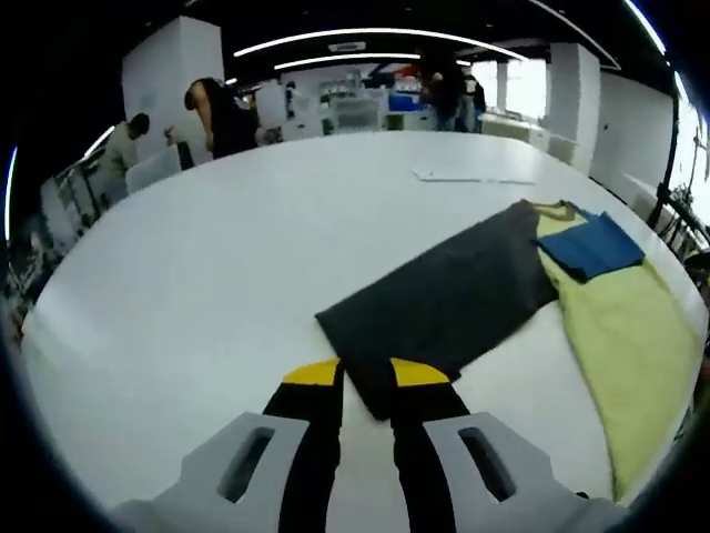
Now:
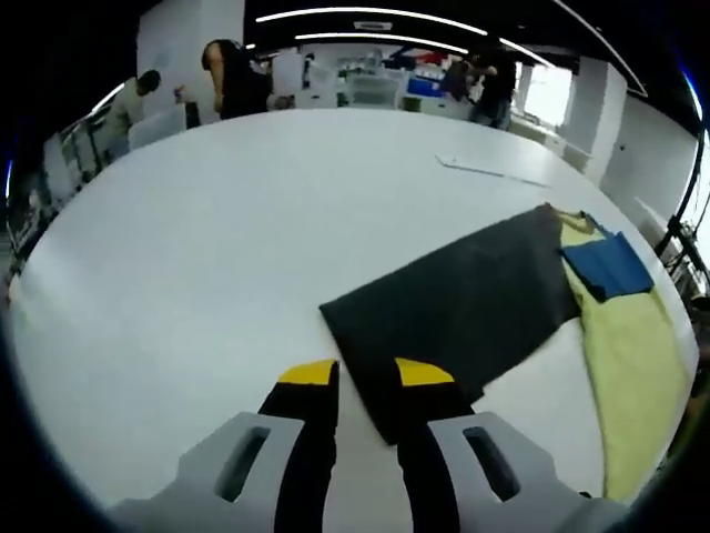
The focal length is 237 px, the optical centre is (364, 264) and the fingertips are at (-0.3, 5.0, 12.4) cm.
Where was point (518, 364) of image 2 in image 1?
[494, 348]
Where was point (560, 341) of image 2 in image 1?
[539, 324]
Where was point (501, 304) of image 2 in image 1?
[475, 298]
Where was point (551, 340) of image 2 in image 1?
[529, 324]
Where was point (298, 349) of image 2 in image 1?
[299, 354]
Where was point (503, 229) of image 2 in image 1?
[478, 232]
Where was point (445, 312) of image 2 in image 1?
[429, 311]
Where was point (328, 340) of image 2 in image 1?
[326, 344]
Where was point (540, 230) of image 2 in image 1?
[516, 226]
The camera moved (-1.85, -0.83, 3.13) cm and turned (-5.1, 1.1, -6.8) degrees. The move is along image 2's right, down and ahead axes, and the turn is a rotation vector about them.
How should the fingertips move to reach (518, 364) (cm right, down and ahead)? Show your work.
In image 1: (494, 348)
Lens distortion: too large to triangulate
Depth ≈ 13.2 cm
Right of the camera ≈ 11.1 cm
Down from the camera ≈ 7.2 cm
From the fingertips = (right, down, depth) - fingertips = (11.1, 7.2, 13.2) - (-0.3, 5.0, 12.4) = (11.4, 2.2, 0.8) cm
Would the fingertips close on that exact spot? no
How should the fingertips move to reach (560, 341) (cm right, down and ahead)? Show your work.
In image 1: (539, 324)
Lens distortion: too large to triangulate
Depth ≈ 14.0 cm
Right of the camera ≈ 16.6 cm
Down from the camera ≈ 6.6 cm
From the fingertips = (right, down, depth) - fingertips = (16.6, 6.6, 14.0) - (-0.3, 5.0, 12.4) = (16.9, 1.6, 1.6) cm
Would the fingertips close on that exact spot? no
